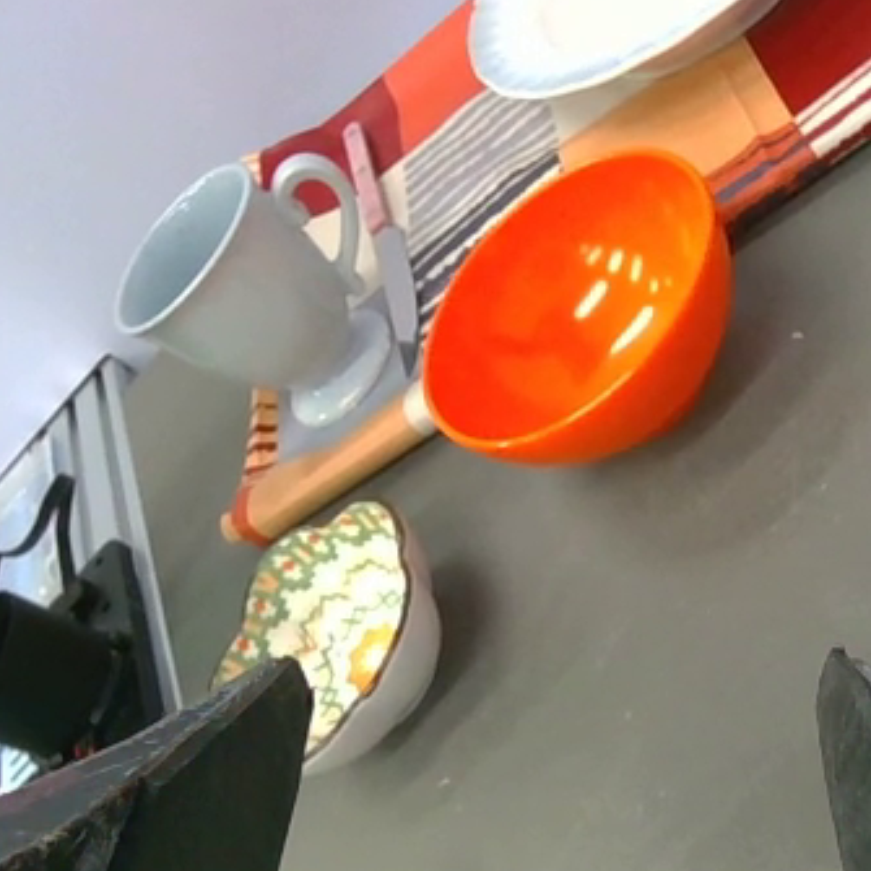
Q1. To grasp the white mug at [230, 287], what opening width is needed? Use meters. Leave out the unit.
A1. 0.105

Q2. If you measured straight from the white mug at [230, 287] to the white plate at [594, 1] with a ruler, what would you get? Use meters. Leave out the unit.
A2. 0.216

